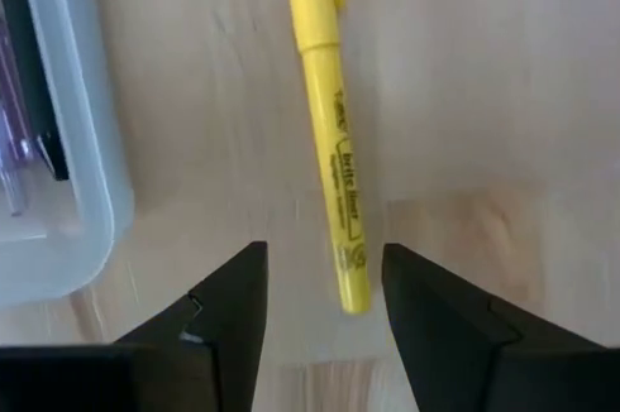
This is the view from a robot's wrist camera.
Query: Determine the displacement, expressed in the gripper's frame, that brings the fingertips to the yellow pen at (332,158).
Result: right: 0.001 m, then up: 0.026 m, then forward: 0.007 m
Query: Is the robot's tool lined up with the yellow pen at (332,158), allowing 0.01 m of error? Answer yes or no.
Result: no
